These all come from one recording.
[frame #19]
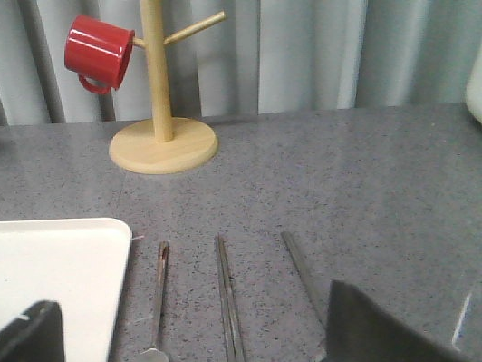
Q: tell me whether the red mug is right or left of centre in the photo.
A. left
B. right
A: A
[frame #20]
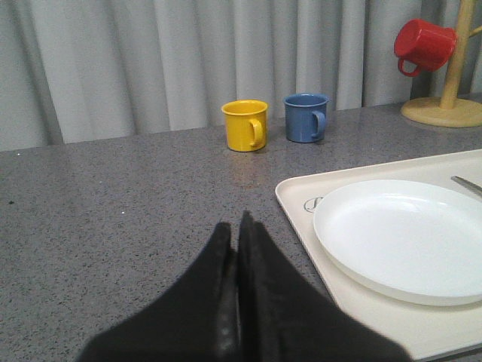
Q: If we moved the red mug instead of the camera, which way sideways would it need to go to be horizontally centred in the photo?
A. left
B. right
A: A
